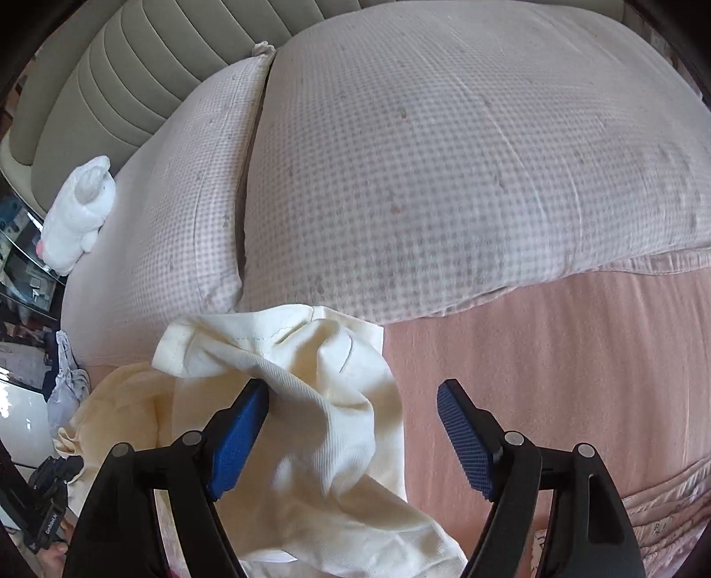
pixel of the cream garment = 311,356
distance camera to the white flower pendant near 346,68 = no white flower pendant visible
